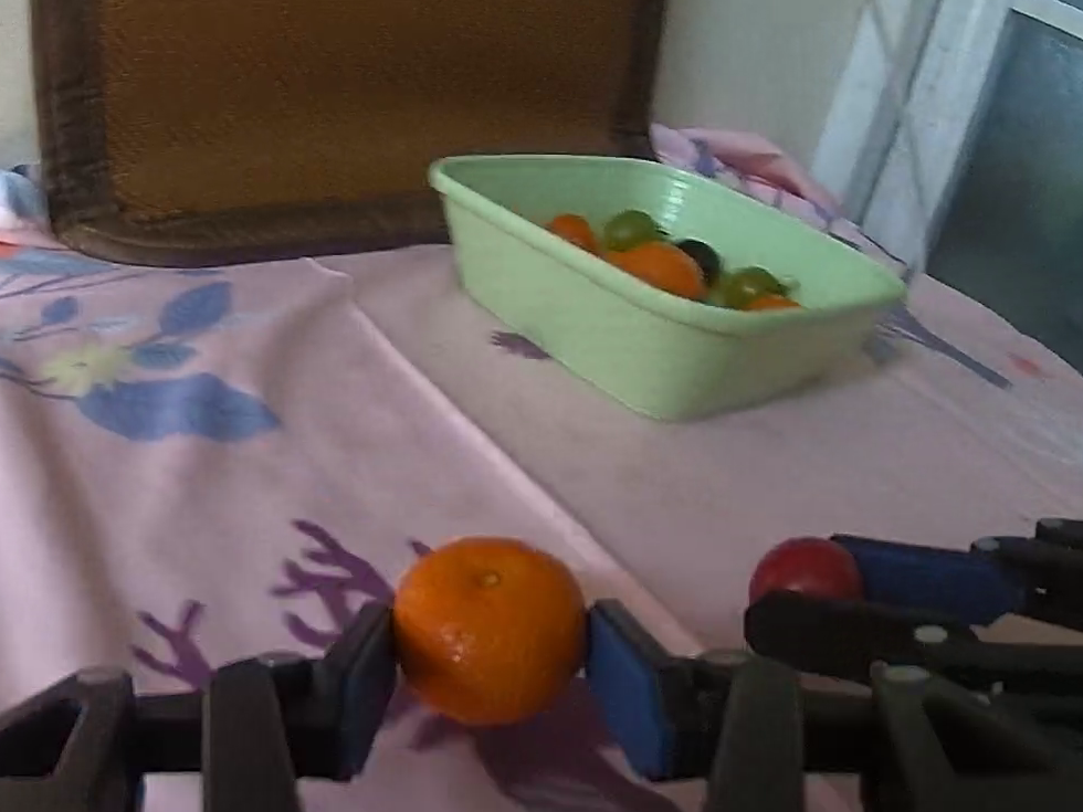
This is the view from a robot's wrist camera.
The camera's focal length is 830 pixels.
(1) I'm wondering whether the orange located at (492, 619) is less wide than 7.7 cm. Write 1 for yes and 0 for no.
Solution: 1
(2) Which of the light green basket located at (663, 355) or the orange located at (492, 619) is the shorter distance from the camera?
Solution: Pretty sure it's the orange.
